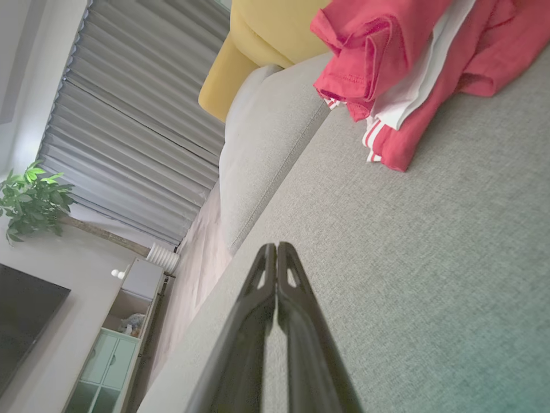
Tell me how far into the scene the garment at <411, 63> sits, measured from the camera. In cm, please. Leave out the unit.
17.1
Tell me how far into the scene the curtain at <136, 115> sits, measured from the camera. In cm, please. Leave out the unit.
343.4
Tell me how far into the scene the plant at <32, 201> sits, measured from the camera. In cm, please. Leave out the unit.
277.7
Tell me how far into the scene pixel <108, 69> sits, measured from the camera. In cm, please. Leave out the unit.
320.8
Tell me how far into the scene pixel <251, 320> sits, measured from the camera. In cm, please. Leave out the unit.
6.8
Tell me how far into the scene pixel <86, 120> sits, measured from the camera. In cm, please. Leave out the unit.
337.7
